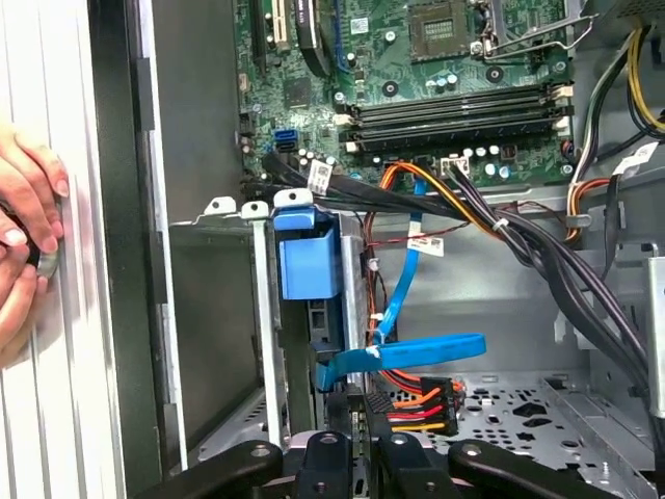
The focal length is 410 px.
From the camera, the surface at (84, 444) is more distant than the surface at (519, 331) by 7.5 centimetres.
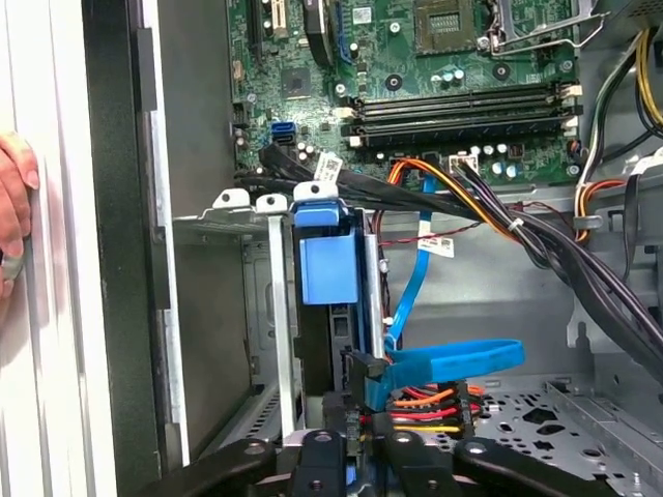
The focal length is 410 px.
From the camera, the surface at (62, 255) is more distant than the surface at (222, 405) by 10.5 centimetres.
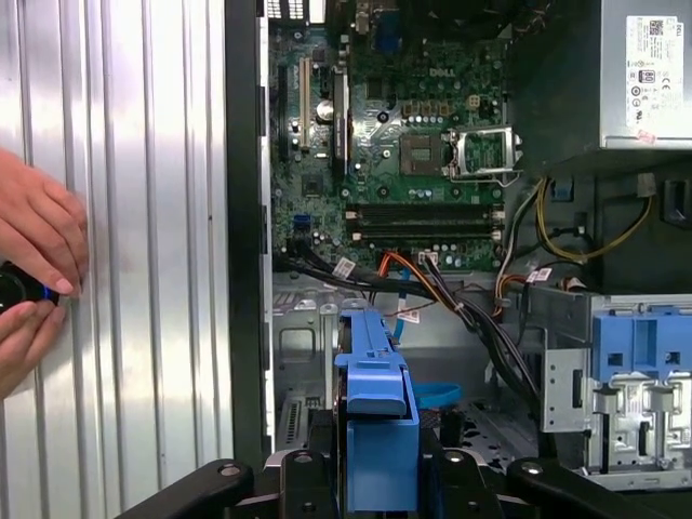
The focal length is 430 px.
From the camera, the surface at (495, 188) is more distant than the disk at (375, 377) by 31.1 centimetres.
